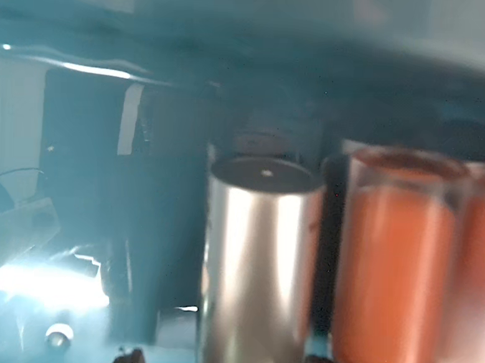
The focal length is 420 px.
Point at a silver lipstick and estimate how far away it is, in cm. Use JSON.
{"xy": [256, 276], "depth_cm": 7.8}
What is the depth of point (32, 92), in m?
0.089
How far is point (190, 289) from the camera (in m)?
0.102
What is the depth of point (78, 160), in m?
0.094
